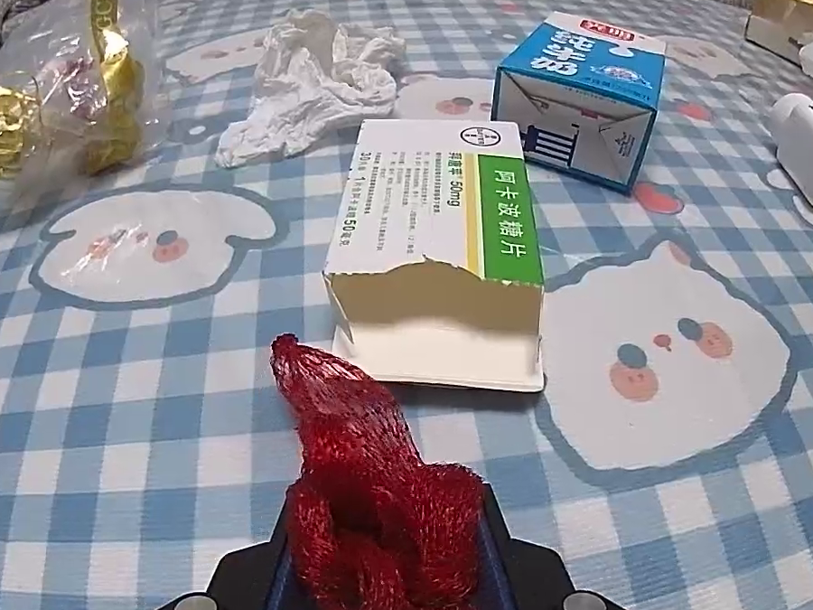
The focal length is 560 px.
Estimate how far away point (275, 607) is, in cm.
8.0
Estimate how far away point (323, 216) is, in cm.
19.8
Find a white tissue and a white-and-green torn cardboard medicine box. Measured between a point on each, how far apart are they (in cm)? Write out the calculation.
White tissue: at (324, 78), depth ≈ 23.4 cm
White-and-green torn cardboard medicine box: at (434, 265), depth ≈ 14.9 cm
Offset in the image plane ≈ 11.8 cm
Depth offset = 23.4 − 14.9 = 8.5 cm
Distance = √(offset in the image plane² + depth offset²) = √(11.8² + 8.5²) = 14.5 cm
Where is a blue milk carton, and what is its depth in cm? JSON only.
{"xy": [580, 86], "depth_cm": 18.1}
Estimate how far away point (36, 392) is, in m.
0.15
